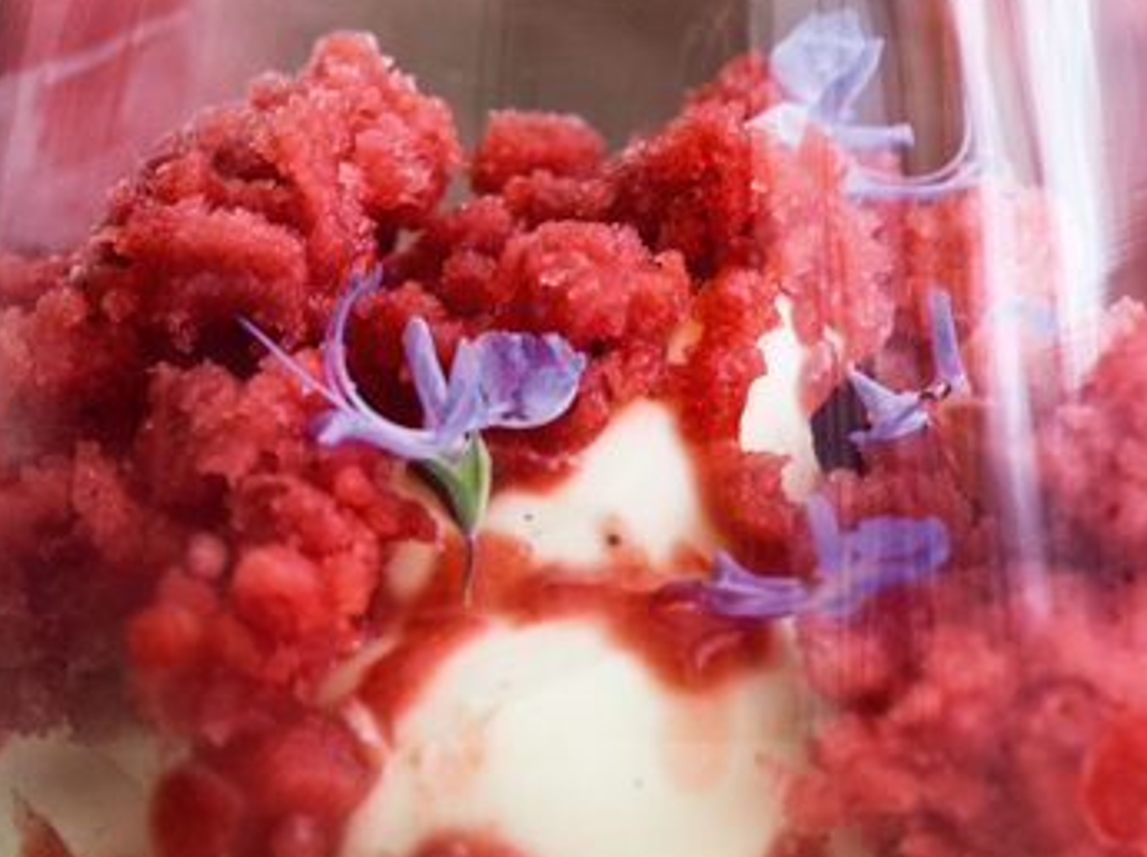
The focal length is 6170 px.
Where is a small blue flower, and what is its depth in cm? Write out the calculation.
Location: (443, 396)
Edges: (244, 330), (556, 420)
Apparent span = √((556 − 244)² + (420 − 330)²) = 325 px
Actual span ≈ 1.7 cm
Distance = focal length × actual span / apparent span = 6170 × 1.7 / 325 = 32.3 cm
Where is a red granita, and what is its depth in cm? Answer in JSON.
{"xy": [939, 689], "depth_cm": 32.9}
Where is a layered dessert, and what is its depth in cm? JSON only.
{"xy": [673, 705], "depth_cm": 33.1}
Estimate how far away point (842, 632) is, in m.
0.33
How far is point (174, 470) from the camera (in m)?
0.34
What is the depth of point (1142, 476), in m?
0.33
